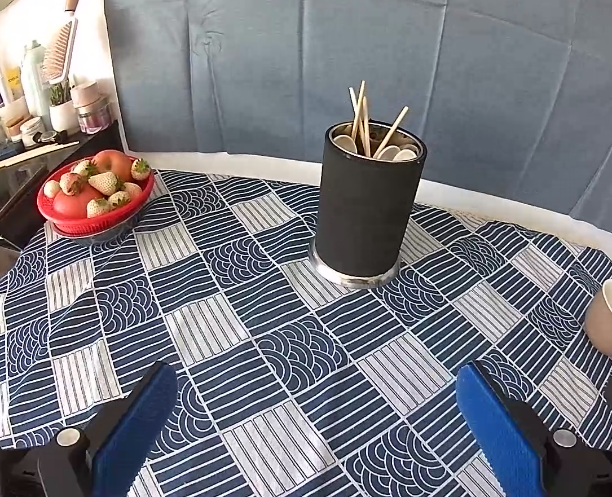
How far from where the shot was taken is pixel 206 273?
1.341 ft

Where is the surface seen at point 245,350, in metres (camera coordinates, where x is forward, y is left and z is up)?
(0.333, 0.061, -0.101)

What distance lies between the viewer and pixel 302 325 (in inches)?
14.21

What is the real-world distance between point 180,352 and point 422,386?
24.5cm

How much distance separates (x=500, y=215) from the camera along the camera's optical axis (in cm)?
56.9

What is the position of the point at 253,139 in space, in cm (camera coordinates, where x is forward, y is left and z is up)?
(60.1, 9.5, 19.6)

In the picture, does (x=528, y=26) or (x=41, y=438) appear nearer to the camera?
(x=41, y=438)

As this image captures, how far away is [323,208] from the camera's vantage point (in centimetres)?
37.8

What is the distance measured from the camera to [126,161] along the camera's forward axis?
448 millimetres

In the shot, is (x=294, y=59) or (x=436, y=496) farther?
(x=294, y=59)

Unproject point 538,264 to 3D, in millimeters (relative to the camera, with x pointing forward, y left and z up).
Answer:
(450, -358, -21)

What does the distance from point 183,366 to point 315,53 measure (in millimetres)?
465

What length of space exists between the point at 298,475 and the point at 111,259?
1.127 feet

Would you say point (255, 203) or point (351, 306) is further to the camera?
point (255, 203)

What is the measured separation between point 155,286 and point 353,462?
0.961 feet

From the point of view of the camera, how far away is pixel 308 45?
0.47m

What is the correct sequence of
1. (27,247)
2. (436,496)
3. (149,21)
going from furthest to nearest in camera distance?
(149,21)
(27,247)
(436,496)

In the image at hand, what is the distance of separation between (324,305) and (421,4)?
17.34 inches

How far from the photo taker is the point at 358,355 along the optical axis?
0.34 metres

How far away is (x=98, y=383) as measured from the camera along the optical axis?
28.6 cm

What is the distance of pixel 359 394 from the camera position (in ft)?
1.00

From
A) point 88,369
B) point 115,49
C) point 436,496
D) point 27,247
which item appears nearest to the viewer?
point 436,496

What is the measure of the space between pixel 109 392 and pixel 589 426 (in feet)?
1.71
